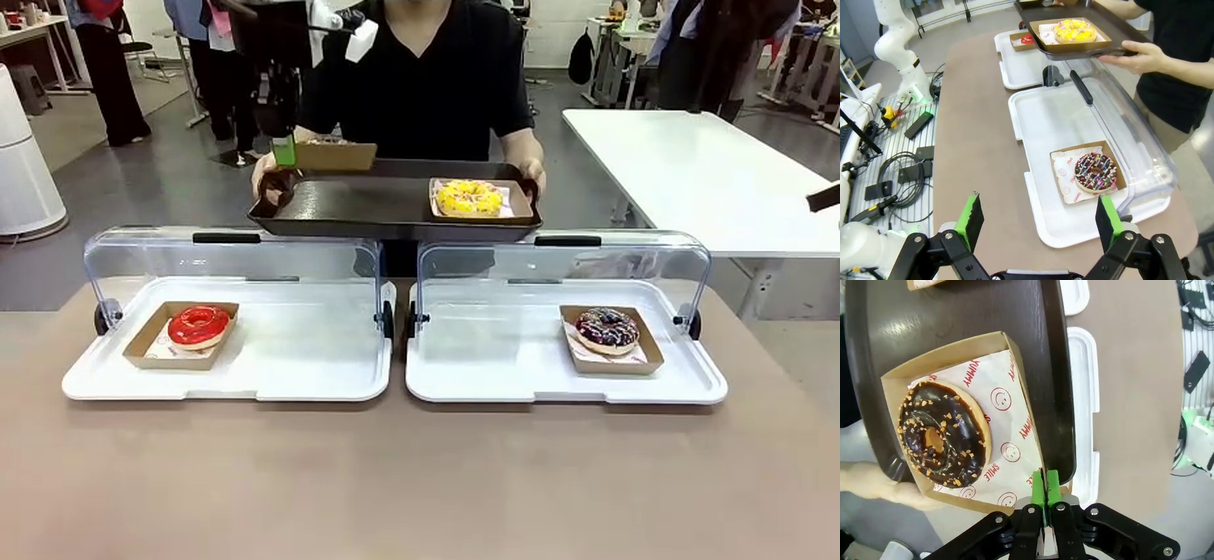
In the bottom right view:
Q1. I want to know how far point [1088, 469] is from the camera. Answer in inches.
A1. 19.9 in

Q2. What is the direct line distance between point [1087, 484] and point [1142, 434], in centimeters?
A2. 19.3 cm

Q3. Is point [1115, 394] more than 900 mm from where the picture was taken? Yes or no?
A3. No

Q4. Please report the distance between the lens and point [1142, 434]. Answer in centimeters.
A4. 47.6 cm

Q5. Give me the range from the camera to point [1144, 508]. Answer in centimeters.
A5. 57.1 cm

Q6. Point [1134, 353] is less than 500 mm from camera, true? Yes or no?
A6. Yes

